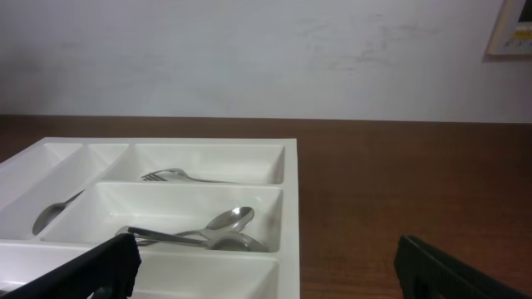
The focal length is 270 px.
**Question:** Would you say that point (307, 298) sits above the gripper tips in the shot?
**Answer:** No.

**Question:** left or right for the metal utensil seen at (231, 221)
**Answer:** Looks like left.

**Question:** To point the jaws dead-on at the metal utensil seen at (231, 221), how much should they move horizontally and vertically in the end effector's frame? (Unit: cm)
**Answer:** You'd move 3.9 cm left and 14.0 cm down.

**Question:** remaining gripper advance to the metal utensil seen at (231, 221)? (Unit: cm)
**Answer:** About 18.2 cm, forward only.

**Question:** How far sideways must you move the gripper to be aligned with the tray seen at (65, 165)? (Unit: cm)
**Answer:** Probably 29.6 cm left.

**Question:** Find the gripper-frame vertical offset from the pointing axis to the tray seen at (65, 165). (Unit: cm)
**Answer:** Go 11.7 cm down.

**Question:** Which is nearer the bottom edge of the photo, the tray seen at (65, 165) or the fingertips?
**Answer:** The fingertips are nearer the bottom of the photo than the tray seen at (65, 165).

